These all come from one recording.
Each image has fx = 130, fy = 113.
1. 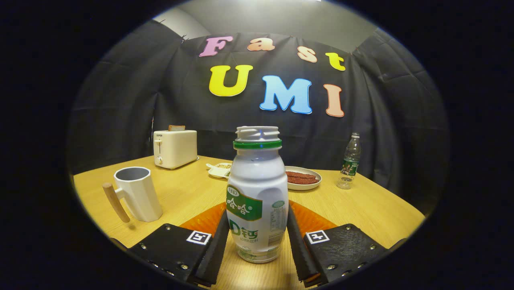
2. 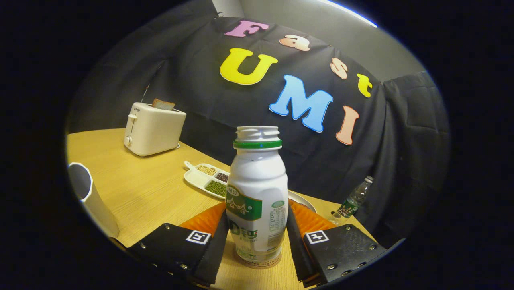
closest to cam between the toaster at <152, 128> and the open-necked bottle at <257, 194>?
the open-necked bottle

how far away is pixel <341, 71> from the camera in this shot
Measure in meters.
around 0.606 m

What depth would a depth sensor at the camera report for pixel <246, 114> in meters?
around 0.671 m

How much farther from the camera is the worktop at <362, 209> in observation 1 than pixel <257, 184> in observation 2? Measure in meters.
0.156 m

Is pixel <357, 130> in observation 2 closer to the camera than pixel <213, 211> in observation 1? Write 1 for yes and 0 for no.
0

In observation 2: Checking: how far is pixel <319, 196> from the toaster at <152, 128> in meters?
around 0.926 m

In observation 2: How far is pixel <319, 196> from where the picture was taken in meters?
around 0.733 m

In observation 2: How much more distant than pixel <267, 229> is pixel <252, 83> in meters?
around 0.541 m

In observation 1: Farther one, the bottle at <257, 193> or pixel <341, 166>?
pixel <341, 166>

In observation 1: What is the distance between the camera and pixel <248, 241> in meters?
around 0.096 m

